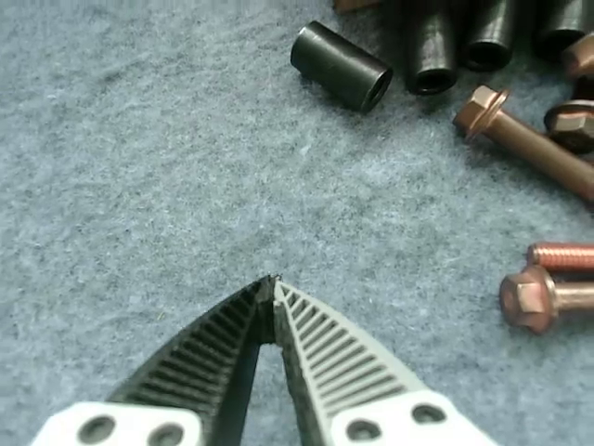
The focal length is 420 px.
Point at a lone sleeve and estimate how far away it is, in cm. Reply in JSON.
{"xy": [341, 66], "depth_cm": 14.5}
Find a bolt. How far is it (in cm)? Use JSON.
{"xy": [523, 145], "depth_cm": 13.6}
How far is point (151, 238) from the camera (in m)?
0.159
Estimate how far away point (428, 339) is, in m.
0.138
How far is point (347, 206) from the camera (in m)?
0.150
